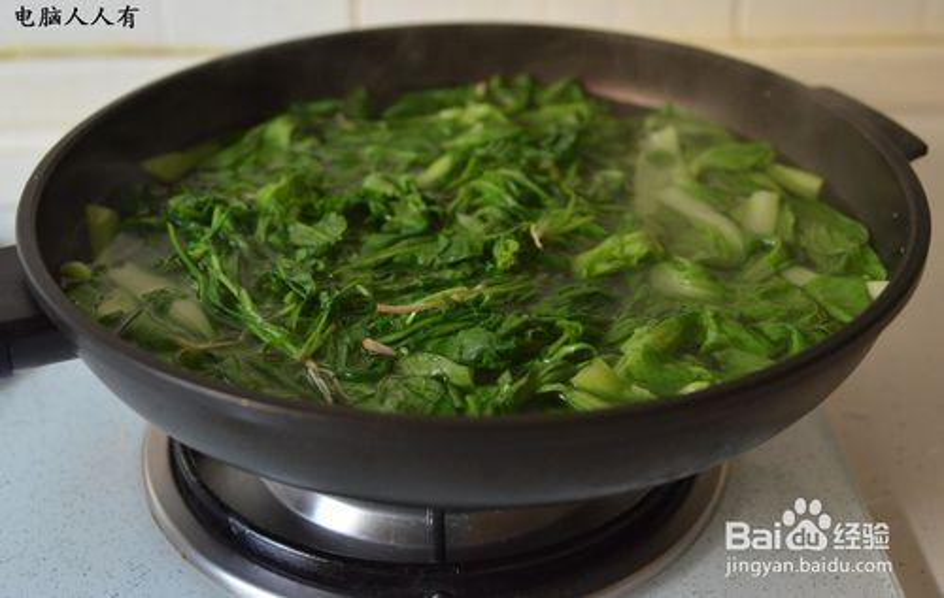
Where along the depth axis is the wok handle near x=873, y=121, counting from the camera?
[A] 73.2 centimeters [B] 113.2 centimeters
A
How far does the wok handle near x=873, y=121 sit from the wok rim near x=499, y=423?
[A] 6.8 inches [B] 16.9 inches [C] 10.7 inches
C
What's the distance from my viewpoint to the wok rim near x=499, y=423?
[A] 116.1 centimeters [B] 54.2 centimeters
B
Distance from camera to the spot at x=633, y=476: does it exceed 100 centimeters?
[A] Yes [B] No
B
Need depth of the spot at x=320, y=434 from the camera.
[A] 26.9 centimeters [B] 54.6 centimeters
B
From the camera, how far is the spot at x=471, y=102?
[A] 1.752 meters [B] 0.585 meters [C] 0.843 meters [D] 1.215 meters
C
